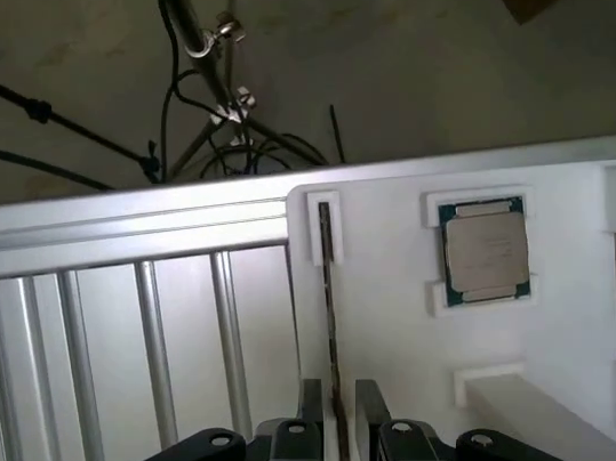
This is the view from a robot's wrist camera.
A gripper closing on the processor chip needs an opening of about 0.043 metres.
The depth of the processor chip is 0.228 metres.
